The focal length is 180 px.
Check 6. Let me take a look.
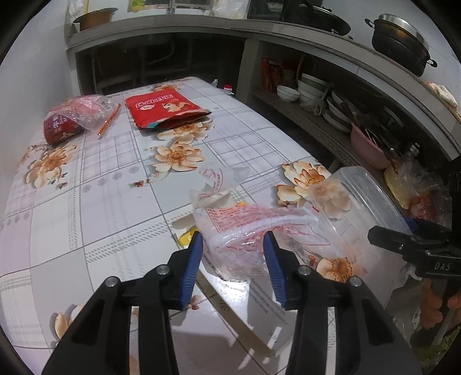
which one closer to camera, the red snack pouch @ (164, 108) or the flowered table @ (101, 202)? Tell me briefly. Looks like the flowered table.
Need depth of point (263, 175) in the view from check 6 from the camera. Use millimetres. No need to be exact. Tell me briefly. 238 mm or so.
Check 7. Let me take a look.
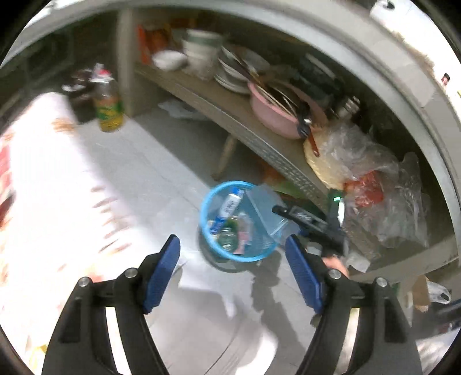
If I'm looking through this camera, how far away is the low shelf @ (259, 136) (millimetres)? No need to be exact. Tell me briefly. Roughly 482 mm from the viewpoint.
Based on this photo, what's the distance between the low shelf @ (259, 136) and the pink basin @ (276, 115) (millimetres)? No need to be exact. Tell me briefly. roughly 80 mm
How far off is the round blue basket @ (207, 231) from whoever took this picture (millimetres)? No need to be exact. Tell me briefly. About 469 mm from the camera.
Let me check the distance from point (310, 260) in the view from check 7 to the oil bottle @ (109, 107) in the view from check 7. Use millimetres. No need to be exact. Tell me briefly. Best guess: 972 mm.
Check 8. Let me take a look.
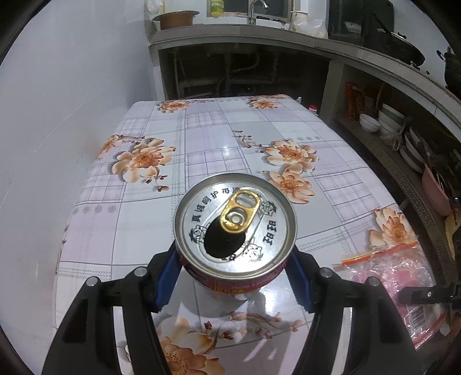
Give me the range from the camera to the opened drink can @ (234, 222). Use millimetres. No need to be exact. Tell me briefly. Maybe 82 mm.
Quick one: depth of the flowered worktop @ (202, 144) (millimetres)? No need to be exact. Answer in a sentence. The flowered worktop @ (202, 144) sits about 321 mm away.
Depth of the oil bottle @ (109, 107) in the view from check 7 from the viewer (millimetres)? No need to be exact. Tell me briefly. About 646 mm from the camera.
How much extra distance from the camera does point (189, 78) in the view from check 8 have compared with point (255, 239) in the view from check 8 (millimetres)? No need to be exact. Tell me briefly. 1066 mm more distance.
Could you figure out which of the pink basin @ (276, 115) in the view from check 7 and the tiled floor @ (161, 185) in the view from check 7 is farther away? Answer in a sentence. It would be the tiled floor.
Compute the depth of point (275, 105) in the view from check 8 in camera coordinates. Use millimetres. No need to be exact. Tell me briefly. 477 mm or so.
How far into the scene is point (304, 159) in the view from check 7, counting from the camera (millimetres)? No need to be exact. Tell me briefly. Roughly 484 mm from the viewpoint.
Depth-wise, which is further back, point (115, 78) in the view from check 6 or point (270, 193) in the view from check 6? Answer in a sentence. Point (115, 78) in the view from check 6 is further away.
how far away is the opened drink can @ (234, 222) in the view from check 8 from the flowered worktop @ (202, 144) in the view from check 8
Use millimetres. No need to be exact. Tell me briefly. Close to 268 mm.
